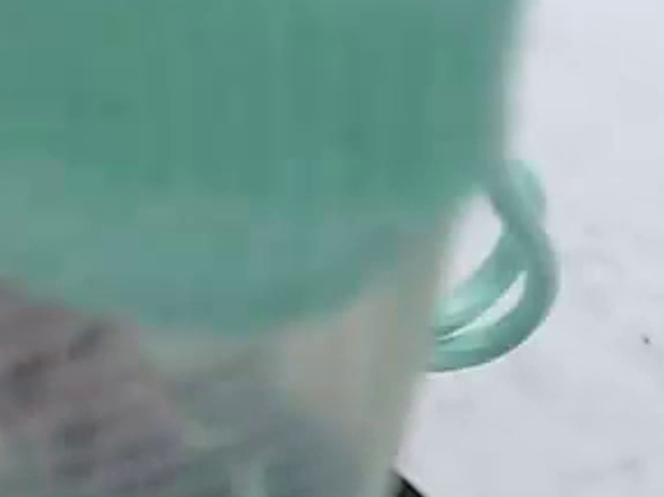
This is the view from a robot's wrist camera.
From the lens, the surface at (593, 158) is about 34.6 centimeters away.
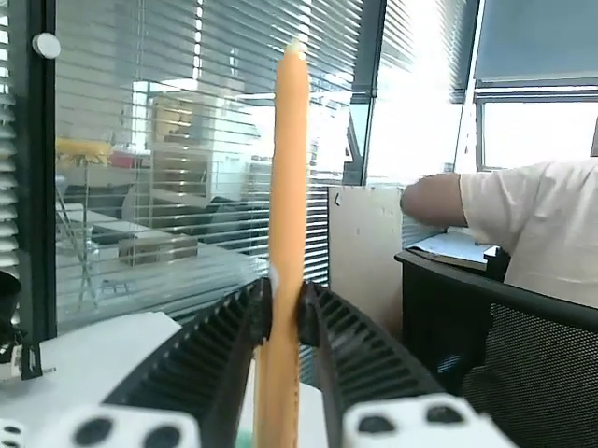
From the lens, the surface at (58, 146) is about 64.7 centimeters away.
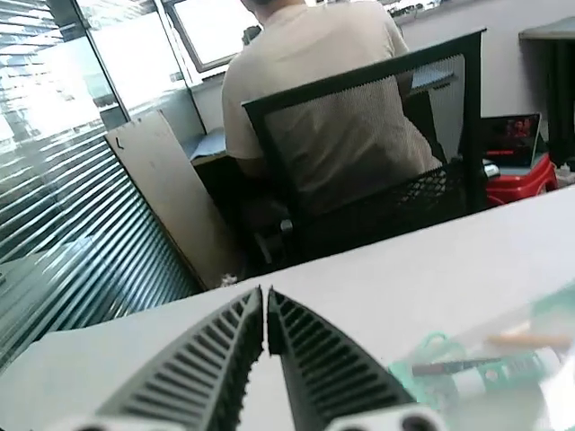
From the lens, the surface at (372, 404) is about 8.4 centimeters away.
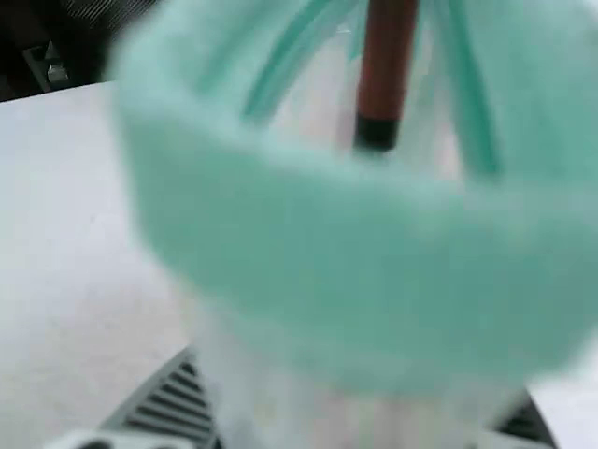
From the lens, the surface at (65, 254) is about 29.3 centimeters away.
